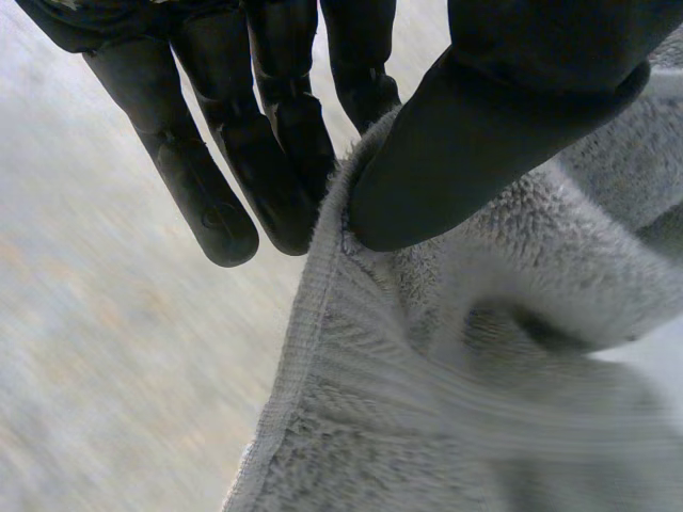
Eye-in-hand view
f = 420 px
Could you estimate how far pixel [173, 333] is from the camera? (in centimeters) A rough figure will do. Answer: The picture puts pixel [173, 333] at a depth of 58 centimeters.
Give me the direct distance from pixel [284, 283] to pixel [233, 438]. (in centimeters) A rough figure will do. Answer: A straight line from pixel [284, 283] to pixel [233, 438] would be 23 centimeters long.
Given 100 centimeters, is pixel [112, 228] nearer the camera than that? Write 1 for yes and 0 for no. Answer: 1
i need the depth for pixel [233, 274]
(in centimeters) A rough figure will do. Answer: In this image, the depth of pixel [233, 274] is roughly 61 centimeters.
